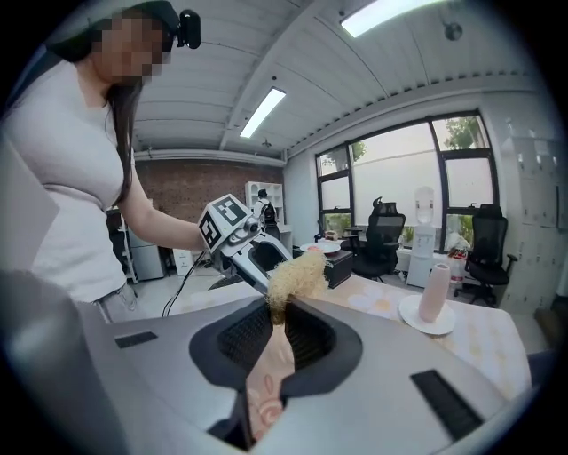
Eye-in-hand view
1. Need depth of the spot at pixel (277, 202) from the camera. (in m)
3.57 m
2. In this image, which is closer: the spot at pixel (297, 254) or the spot at pixel (373, 169)?
The spot at pixel (297, 254)
3. Of the spot at pixel (354, 213) and the spot at pixel (326, 238), which one is farther from the camera?
The spot at pixel (326, 238)
4. Is the spot at pixel (248, 295) set back farther from the camera than the spot at pixel (379, 224)?
No
5. Work out how far the spot at pixel (326, 238) is from the spot at pixel (354, 213). (in m)
0.86 m
6. Can you measure the spot at pixel (248, 295) to the spot at pixel (277, 202) in m?
3.32 m
